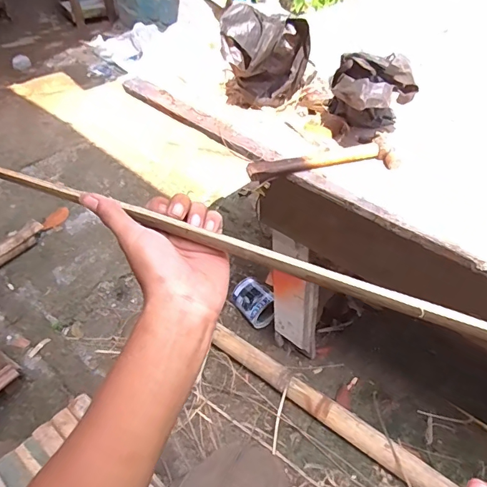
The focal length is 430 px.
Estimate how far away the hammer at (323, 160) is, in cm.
69.2
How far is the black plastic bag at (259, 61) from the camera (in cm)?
77.6
